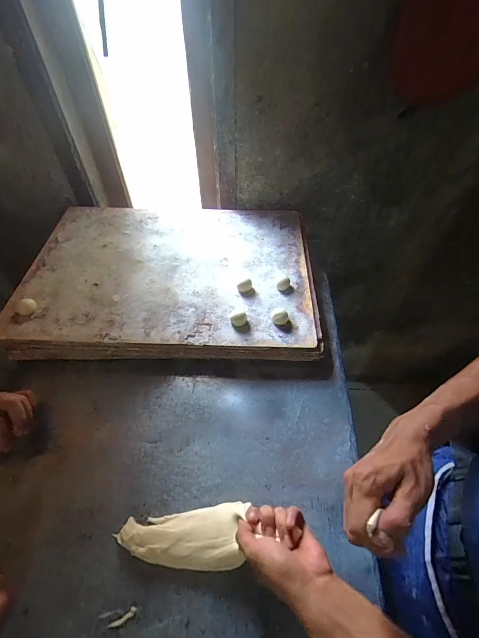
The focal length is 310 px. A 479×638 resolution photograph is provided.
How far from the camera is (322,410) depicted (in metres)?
0.531

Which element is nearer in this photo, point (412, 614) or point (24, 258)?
point (412, 614)

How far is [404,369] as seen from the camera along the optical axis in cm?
147.0

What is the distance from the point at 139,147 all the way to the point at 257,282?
30.70 inches

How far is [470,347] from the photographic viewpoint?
54.50 inches

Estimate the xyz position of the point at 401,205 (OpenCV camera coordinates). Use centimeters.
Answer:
(43.3, -30.4, 82.8)

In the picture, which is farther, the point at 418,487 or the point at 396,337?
the point at 396,337

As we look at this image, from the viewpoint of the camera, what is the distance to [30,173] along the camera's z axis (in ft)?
2.748

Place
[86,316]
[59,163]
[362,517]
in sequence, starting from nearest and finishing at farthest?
[362,517] < [86,316] < [59,163]

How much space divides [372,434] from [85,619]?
1459 mm

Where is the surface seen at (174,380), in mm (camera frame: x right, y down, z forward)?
(-120, 112, 568)

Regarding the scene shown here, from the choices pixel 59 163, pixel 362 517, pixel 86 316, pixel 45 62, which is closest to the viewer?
pixel 362 517

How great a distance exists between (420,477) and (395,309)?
103.9cm

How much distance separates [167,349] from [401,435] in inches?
15.56

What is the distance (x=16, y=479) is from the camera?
473 millimetres

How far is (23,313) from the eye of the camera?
0.601m

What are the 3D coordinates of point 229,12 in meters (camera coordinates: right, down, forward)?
(-0.018, -0.553, 0.557)

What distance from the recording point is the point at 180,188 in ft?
3.461

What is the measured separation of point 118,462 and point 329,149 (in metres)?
0.762

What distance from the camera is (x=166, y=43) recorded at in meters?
0.787

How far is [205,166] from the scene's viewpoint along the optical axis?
2.800 ft

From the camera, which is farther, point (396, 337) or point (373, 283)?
point (396, 337)

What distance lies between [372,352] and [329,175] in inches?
35.03
